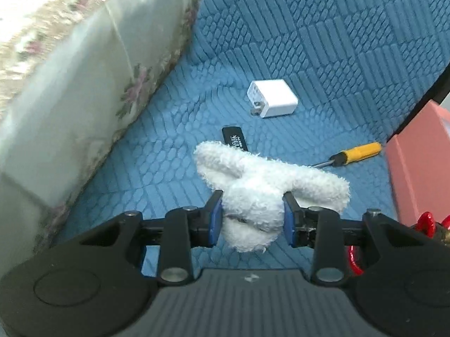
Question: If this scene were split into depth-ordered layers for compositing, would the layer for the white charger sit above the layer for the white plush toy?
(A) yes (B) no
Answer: B

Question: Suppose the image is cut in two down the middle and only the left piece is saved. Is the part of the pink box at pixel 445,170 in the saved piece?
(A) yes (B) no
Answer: B

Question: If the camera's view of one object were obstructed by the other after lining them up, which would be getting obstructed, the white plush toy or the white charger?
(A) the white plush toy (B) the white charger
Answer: B

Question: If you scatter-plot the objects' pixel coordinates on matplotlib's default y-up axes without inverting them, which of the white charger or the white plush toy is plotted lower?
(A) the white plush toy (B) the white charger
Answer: B

